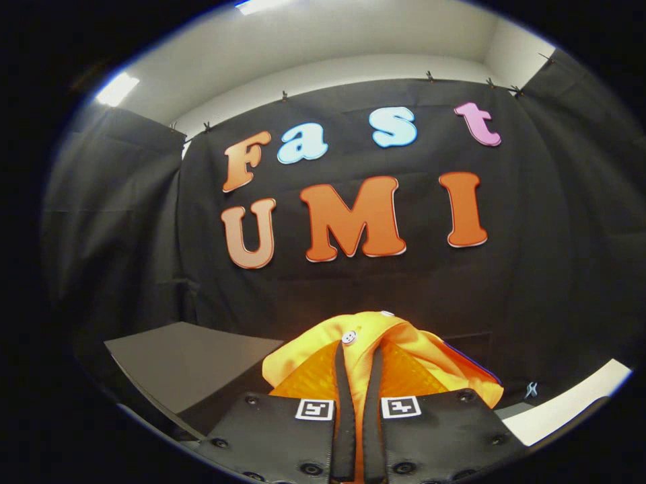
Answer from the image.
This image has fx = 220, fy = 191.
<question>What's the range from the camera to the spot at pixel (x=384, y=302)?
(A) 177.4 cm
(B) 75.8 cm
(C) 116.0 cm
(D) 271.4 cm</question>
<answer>B</answer>
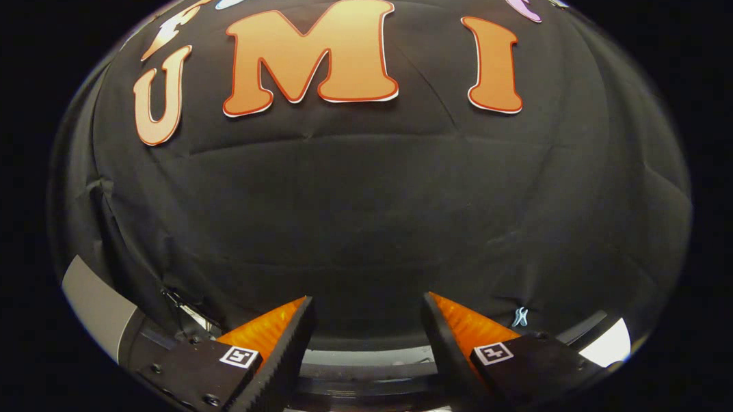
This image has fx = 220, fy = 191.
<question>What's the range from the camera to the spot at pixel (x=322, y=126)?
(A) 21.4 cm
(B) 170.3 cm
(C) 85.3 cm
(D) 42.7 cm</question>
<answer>D</answer>
